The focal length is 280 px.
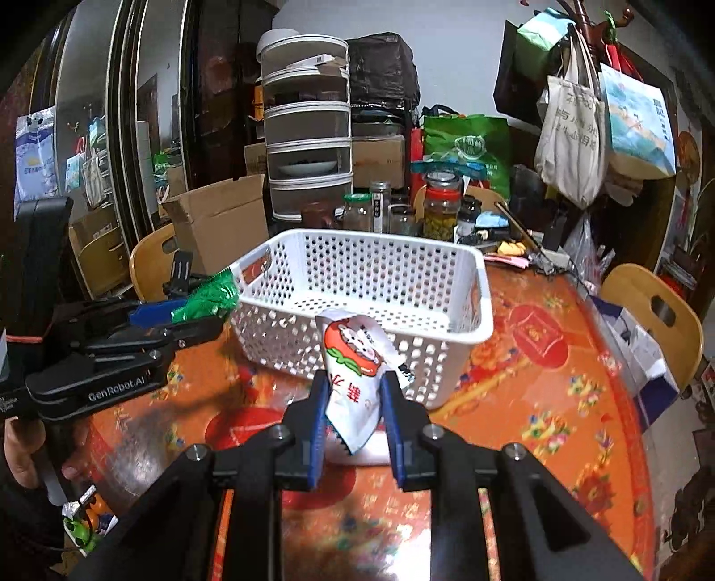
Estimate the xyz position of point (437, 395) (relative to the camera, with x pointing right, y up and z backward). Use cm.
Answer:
(8.6, -9.1, -26.5)

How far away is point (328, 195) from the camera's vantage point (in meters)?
0.677

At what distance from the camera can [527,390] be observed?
29.6cm

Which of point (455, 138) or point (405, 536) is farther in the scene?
point (455, 138)

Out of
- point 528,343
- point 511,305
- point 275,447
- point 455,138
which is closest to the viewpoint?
point 275,447

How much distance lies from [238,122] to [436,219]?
3.583 feet

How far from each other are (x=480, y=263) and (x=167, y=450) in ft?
1.464

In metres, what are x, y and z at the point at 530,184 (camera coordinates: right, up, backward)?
(0.767, 0.530, -0.928)

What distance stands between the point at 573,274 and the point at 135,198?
1.360 meters

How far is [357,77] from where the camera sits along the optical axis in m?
0.833

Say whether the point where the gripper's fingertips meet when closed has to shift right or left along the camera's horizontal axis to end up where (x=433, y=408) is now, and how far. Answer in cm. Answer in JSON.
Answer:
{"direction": "right", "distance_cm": 8.8}

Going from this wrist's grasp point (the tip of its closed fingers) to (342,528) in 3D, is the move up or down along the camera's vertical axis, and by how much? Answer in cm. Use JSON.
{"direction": "down", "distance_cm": 16.0}

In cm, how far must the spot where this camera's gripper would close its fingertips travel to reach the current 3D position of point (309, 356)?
16.1

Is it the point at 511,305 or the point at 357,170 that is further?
the point at 357,170

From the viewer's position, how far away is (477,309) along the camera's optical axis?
0.259 m

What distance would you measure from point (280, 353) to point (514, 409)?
0.289m

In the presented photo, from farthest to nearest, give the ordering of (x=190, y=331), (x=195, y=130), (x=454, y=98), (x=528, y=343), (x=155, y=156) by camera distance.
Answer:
(x=155, y=156)
(x=454, y=98)
(x=195, y=130)
(x=528, y=343)
(x=190, y=331)

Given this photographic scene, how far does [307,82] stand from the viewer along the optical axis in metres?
0.525

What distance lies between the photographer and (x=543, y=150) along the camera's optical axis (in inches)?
23.65

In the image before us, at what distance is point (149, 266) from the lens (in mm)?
579

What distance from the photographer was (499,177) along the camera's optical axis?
0.932 meters

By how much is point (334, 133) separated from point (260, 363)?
58.2 centimetres

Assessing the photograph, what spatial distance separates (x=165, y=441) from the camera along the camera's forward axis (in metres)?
0.245

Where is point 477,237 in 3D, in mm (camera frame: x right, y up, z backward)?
(304, 171, -613)

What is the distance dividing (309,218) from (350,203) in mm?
114

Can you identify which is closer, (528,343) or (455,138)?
(528,343)

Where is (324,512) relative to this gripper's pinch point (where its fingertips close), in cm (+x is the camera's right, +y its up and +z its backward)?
(-2.8, -15.1, -7.0)
